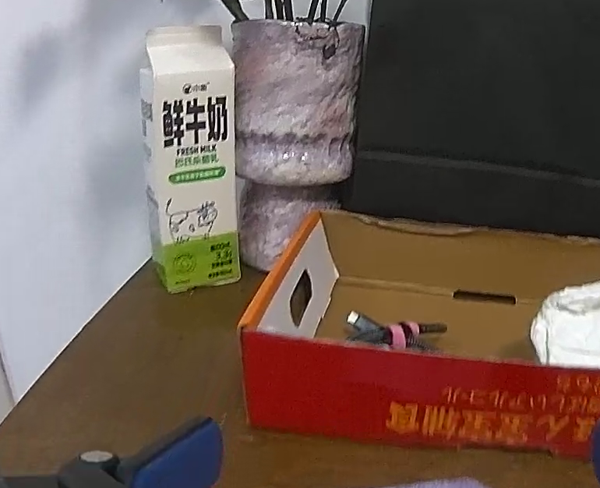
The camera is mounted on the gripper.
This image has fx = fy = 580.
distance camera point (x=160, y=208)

49.9 cm from the camera.

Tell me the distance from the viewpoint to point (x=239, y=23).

It's 49.6 cm away.

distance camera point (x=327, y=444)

33.7 cm from the camera.

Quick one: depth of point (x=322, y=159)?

51.8 cm.

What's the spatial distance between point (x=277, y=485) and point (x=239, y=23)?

Close to 38.2 cm.

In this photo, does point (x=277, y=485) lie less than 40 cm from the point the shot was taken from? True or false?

true

